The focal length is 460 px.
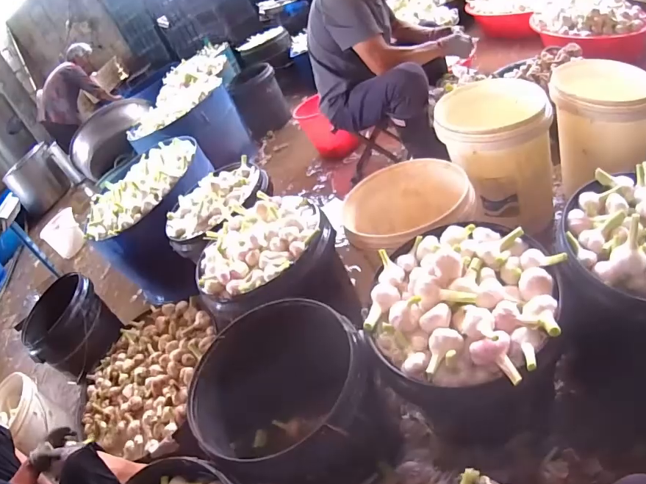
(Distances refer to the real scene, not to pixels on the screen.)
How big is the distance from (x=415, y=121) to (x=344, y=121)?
333 mm

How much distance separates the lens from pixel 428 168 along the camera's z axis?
1.152 m

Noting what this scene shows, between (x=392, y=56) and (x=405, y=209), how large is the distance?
0.531 meters

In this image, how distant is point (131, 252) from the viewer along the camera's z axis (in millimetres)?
1701

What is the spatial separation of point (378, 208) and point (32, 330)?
1.442 meters

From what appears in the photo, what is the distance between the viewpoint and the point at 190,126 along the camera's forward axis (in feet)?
7.329

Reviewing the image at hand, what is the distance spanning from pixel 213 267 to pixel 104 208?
38.85 inches

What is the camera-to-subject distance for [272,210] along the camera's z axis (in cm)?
118.9

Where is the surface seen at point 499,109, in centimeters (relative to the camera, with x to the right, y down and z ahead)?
(51.6, -41.6, 126.7)

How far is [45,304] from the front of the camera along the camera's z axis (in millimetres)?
1620

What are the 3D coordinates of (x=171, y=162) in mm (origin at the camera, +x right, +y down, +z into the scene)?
(-616, -336, 1775)

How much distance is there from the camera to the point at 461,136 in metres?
1.163

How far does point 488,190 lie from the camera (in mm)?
1206

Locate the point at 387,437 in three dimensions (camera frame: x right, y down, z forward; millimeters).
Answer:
(127, 395, 856)

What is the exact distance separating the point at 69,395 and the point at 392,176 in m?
1.744

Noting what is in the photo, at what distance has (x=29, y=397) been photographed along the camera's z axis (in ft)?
4.171

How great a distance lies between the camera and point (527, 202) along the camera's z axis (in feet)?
4.005

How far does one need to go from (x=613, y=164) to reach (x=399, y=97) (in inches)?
27.31
